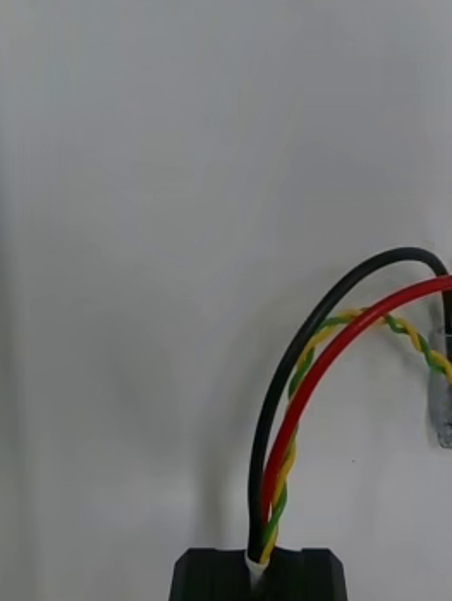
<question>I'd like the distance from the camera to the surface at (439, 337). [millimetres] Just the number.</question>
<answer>118</answer>
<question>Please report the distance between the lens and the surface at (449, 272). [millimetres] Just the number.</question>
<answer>114</answer>
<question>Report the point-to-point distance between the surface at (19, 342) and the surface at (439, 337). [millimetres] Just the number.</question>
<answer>72</answer>
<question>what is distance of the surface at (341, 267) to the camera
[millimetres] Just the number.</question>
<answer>113</answer>
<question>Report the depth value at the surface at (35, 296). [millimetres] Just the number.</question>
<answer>113</answer>
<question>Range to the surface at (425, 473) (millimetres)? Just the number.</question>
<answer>127</answer>
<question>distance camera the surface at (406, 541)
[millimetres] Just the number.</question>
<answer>132</answer>
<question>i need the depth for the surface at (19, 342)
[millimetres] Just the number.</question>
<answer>116</answer>
